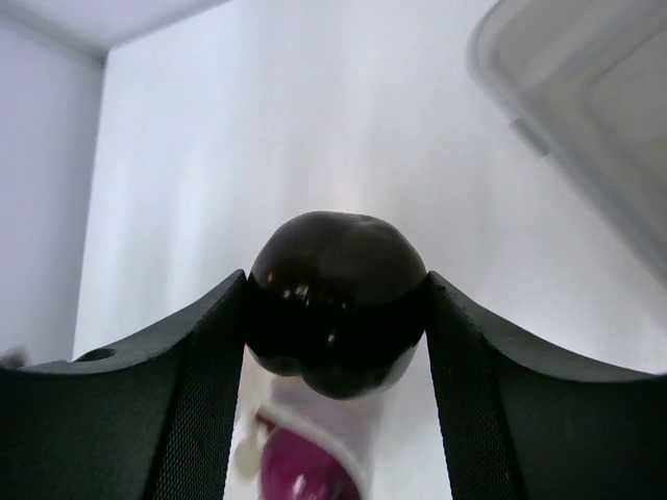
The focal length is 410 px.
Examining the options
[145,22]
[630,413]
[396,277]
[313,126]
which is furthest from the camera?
[145,22]

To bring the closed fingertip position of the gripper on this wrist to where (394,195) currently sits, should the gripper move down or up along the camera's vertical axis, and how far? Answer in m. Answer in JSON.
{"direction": "up", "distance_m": 0.079}

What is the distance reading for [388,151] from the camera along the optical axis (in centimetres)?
45.2

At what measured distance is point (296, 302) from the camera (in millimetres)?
121

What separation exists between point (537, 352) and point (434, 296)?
4.9 centimetres

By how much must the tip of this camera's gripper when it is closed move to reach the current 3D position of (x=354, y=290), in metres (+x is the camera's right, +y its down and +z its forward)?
(0.006, -0.006, -0.031)

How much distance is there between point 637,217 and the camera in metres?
0.328

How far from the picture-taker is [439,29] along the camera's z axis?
17.31 inches

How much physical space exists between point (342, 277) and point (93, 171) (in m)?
0.816

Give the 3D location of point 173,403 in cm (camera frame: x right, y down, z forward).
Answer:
(-3.9, 3.6, 9.6)

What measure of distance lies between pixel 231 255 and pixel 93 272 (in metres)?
0.344

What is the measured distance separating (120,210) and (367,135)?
1.568ft

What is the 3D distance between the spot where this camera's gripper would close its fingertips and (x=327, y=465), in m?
0.178

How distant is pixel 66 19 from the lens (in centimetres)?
65.2

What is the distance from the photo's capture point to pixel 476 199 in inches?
15.64

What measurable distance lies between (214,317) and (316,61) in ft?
1.564

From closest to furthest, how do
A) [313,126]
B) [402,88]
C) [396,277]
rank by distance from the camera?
[396,277] → [402,88] → [313,126]

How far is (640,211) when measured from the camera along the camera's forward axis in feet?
1.074

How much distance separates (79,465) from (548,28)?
463 millimetres

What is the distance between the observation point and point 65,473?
0.212ft

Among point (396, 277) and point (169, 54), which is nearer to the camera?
point (396, 277)

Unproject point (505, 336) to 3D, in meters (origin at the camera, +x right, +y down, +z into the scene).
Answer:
(0.042, 0.021, 0.102)

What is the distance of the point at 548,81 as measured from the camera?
374 millimetres

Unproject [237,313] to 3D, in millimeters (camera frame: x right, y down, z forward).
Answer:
(-35, 21, 142)

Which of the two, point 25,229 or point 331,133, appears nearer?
point 331,133

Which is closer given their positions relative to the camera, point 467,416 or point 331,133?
point 467,416

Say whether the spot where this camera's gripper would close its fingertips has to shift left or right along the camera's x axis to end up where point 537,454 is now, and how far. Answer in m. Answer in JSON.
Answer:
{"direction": "right", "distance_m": 0.042}
